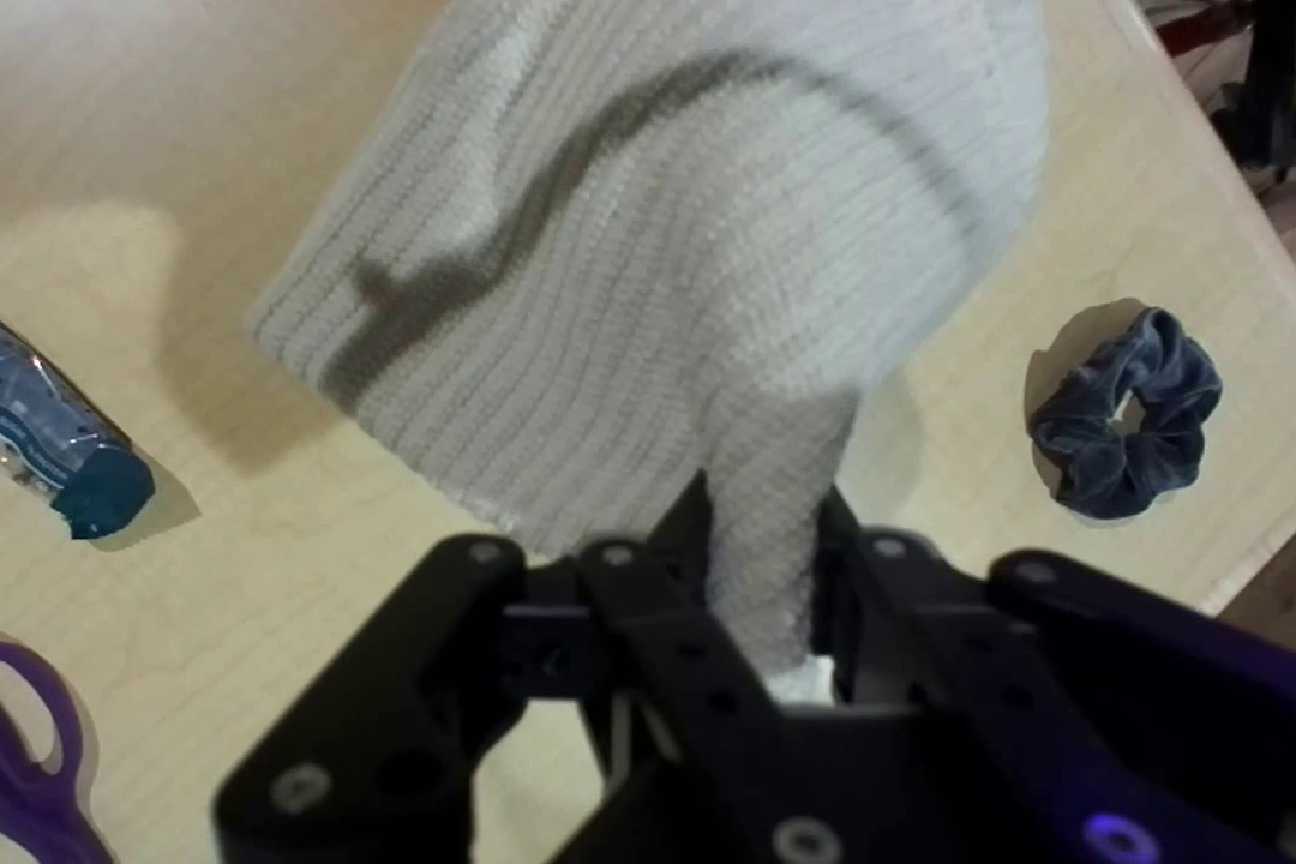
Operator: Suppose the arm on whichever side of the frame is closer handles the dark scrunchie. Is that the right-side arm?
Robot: yes
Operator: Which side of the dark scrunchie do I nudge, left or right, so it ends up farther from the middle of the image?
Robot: left
